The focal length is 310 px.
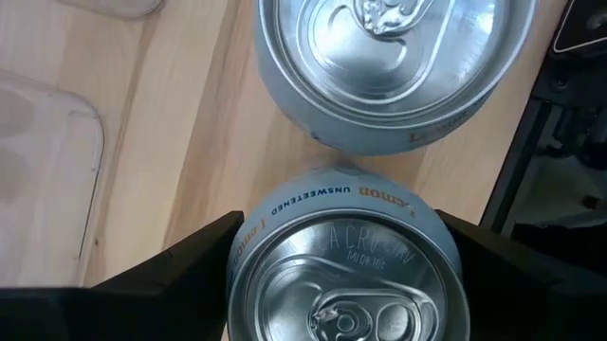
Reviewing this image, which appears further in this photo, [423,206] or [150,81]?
[150,81]

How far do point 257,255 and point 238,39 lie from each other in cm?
15.2

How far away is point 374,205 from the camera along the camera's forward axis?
0.074 m

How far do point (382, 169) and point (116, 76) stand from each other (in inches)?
6.94

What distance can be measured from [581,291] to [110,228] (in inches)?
9.29

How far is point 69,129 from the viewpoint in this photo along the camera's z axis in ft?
0.652

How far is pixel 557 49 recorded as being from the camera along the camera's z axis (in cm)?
15.9

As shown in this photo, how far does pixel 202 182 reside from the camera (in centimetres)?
19.6

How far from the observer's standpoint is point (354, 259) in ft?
0.241

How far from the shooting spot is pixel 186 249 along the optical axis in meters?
0.074

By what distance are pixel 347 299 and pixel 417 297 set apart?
1.7cm

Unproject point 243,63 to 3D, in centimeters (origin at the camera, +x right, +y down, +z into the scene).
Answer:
(-3.8, -6.7, 18.5)

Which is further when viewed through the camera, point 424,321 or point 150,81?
point 150,81

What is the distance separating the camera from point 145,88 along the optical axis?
0.191 metres

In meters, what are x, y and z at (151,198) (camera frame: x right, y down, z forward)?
(-0.101, 0.016, 0.200)

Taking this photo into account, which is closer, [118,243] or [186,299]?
[186,299]

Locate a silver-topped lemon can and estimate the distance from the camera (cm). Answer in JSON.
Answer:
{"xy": [343, 283], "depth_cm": 7.4}

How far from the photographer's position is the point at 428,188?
0.185m
